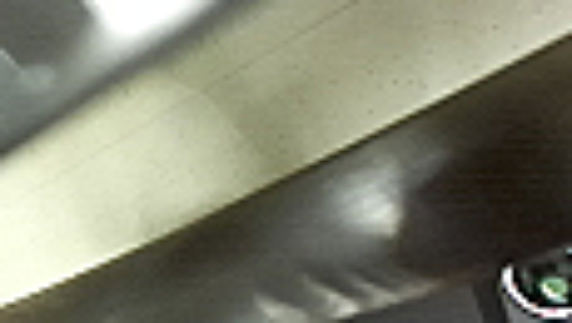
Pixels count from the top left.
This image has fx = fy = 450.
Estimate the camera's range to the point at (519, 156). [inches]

About 3.4 in.

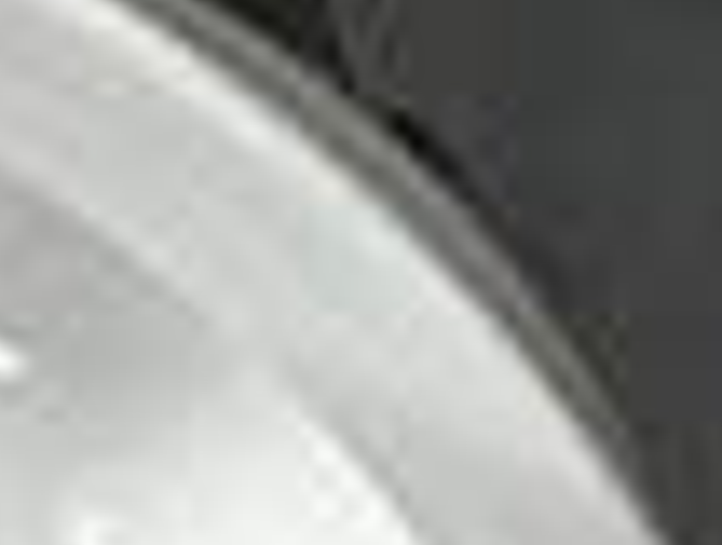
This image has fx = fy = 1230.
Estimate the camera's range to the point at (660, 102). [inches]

About 16.5 in.

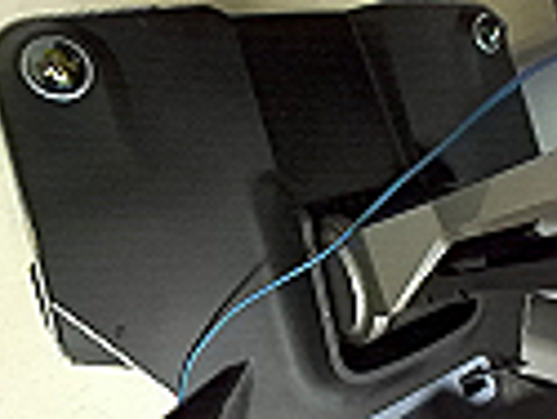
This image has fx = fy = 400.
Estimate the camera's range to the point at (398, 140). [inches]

About 19.9 in.

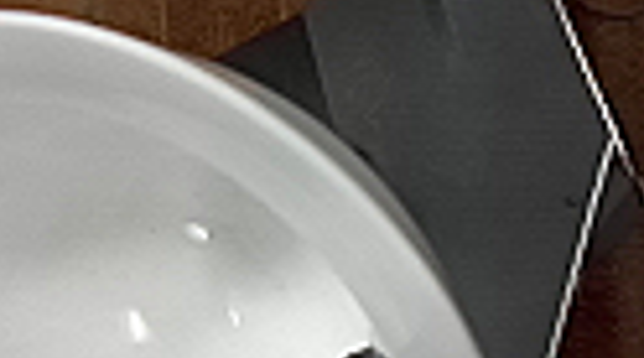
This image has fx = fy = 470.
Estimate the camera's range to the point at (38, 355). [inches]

About 6.4 in.

